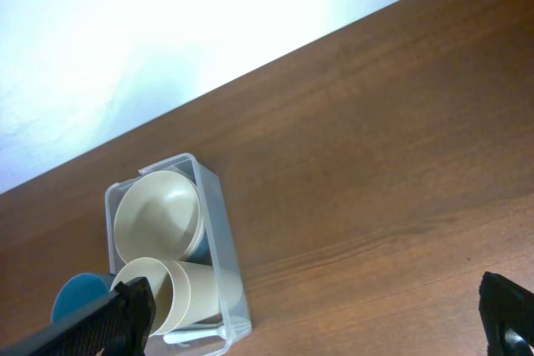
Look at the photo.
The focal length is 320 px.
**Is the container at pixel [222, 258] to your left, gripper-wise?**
yes

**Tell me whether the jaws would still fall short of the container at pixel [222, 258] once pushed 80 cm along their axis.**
no

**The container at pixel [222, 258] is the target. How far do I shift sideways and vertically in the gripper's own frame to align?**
13.5 cm left, 25.0 cm down

